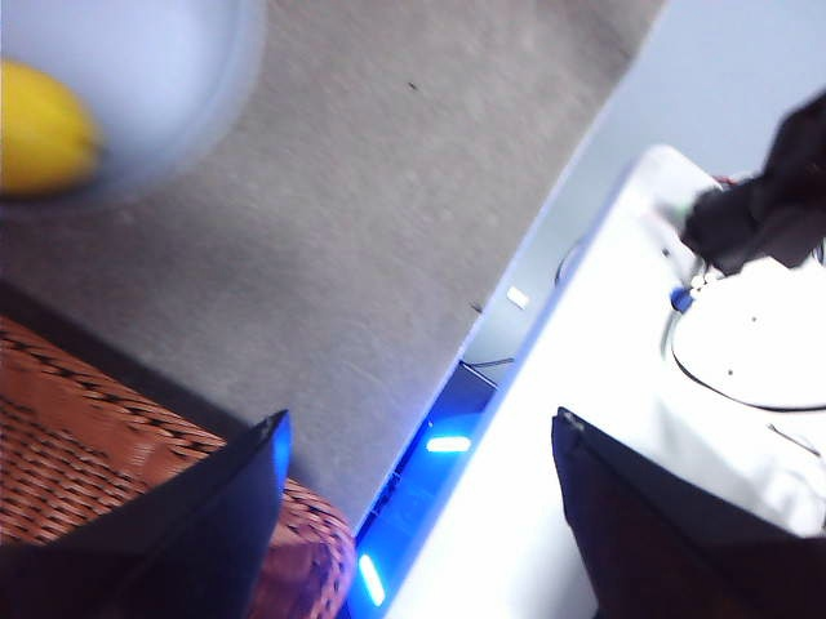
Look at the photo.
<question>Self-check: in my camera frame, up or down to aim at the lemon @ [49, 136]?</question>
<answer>Up.</answer>
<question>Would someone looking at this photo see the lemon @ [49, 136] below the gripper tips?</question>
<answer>No.</answer>
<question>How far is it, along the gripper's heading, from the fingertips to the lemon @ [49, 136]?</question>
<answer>0.177 meters.</answer>
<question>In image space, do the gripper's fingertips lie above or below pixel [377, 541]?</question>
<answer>Above.</answer>
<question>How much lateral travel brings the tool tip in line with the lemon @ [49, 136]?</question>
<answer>Left by 0.178 meters.</answer>
